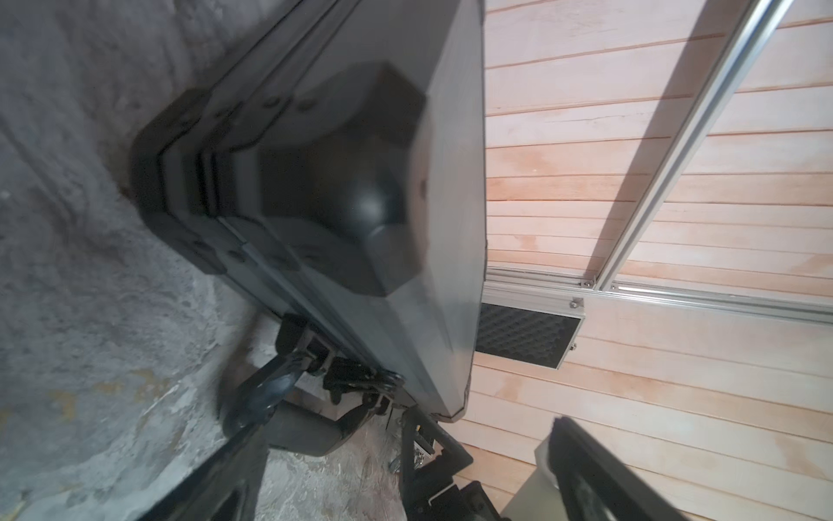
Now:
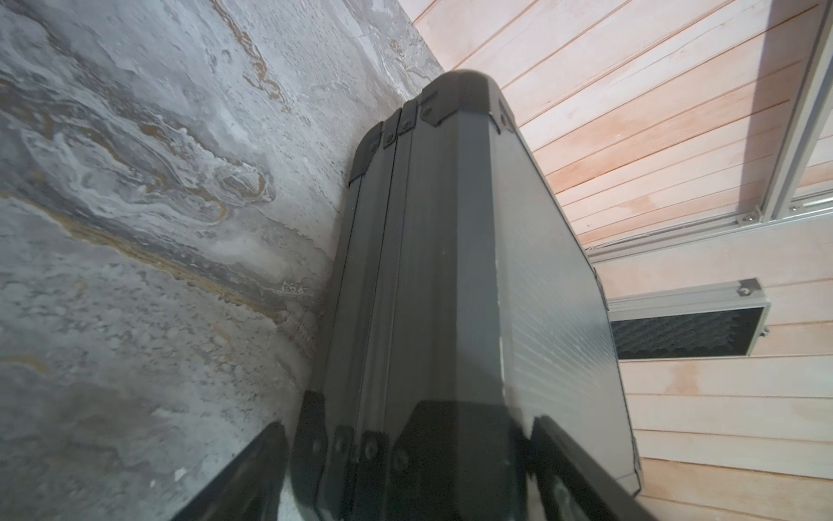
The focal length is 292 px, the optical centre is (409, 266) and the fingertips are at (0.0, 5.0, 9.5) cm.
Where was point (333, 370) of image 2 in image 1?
[233, 77]
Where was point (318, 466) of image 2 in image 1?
[180, 130]
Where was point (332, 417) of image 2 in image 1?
[218, 100]
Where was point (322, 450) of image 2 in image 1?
[192, 120]
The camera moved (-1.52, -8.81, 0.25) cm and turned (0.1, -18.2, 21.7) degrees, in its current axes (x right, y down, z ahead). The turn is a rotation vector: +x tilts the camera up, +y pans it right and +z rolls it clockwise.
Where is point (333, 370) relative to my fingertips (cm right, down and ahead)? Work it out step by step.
Same point in image 1: (233, 77)
Lens distortion: small
Without the rotation = (233, 77) rotated by (-0.1, 18.2, -21.7) degrees = (294, 157)
Shift in y = 157 - 370 = -213 px
Pixels from centre = 157 - 266 = -109 px
Depth = (focal length × move down - pixels from centre × move ahead) / shift = (292 × (-8.81) - (-109) × 0.25) / (-213) = (-2572.52 - (-27.25)) / (-213) = -2545.27 / (-213) = 11.9 cm
Right of the camera ≈ -3.1 cm
Down from the camera ≈ 3.9 cm
From the fingertips = (right, down, depth) - fingertips = (-3.1, 3.9, 11.9) - (0.0, 5.0, 9.5) = (-3.1, -1.1, 2.4) cm
Would closing now pinch that exact spot? no
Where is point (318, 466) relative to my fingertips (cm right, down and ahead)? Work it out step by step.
Same point in image 1: (180, 130)
Lens distortion: small, but non-square pixels can throw off triangulation
Depth ≈ 11.3 cm
Right of the camera ≈ -3.5 cm
Down from the camera ≈ 7.2 cm
From the fingertips = (right, down, depth) - fingertips = (-3.5, 7.2, 11.3) - (0.0, 5.0, 9.5) = (-3.5, 2.2, 1.8) cm
Would closing now pinch that exact spot? no
